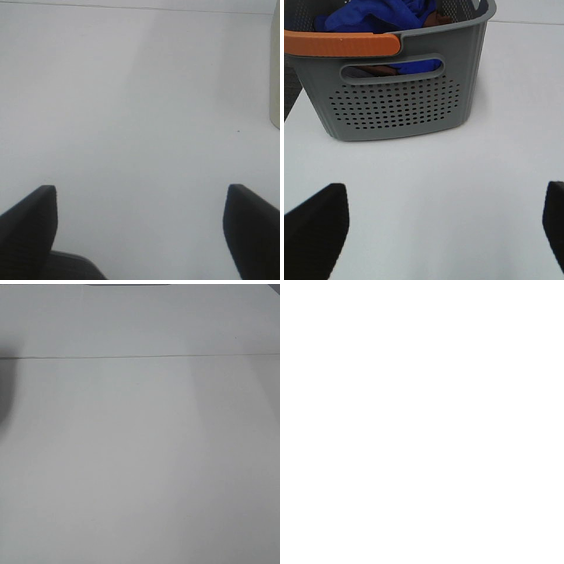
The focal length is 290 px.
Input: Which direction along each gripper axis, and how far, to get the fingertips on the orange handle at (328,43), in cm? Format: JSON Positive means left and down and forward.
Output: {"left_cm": 11.5, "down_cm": -4.5, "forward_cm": 20.9}
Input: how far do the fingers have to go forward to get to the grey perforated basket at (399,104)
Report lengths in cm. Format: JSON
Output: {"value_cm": 27.7}
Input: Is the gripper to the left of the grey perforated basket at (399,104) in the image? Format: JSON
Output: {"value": false}
